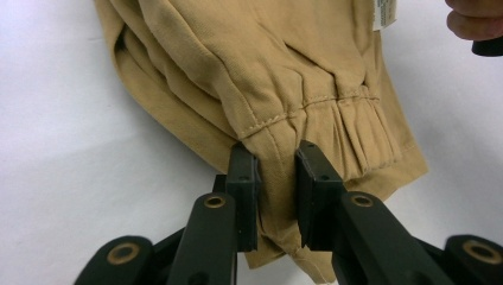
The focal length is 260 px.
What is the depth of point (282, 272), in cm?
14.3
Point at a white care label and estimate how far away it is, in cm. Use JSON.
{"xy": [381, 19], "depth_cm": 17.2}
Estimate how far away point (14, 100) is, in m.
0.12
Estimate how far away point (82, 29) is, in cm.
14.1
